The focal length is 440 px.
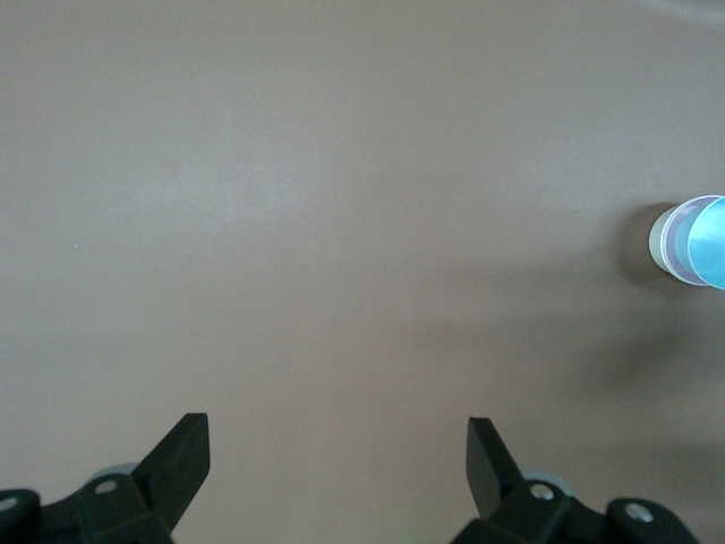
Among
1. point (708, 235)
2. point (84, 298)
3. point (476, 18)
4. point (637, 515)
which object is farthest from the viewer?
point (84, 298)

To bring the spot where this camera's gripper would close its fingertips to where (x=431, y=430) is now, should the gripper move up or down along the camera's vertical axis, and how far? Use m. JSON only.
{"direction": "down", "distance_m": 0.166}

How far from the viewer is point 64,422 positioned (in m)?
0.658

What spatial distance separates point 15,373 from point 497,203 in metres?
0.754

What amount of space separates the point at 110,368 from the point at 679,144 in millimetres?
883

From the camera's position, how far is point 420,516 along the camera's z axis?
2.189 feet

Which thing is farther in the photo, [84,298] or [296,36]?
[84,298]

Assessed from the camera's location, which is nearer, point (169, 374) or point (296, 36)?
point (296, 36)

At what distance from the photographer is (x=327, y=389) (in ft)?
2.131

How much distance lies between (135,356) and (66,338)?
0.106 m

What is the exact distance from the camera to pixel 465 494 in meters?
0.663

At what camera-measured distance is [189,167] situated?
620mm

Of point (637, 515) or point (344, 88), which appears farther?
point (344, 88)

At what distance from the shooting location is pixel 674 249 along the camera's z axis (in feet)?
1.891

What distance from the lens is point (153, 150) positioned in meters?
0.618

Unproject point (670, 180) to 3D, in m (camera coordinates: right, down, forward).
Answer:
(0.430, -0.136, 0.616)

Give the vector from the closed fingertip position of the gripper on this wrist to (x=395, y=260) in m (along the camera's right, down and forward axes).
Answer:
(0.053, -0.086, 0.466)

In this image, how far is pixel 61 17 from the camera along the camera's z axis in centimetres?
60.0

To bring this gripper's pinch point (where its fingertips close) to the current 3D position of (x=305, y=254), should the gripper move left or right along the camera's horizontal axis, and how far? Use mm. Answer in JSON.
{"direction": "left", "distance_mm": 77}

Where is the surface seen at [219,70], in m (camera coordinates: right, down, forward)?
(-0.204, -0.286, 0.606)

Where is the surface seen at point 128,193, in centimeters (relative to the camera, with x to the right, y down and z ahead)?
(-34.0, -12.0, 62.4)

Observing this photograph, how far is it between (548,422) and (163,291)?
1.968ft

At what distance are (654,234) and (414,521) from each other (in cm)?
55.0

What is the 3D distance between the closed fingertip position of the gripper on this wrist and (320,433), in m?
0.525

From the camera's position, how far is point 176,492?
129mm

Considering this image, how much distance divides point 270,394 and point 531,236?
44.6 centimetres

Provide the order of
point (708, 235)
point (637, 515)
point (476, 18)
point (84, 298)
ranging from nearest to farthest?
point (637, 515)
point (708, 235)
point (476, 18)
point (84, 298)
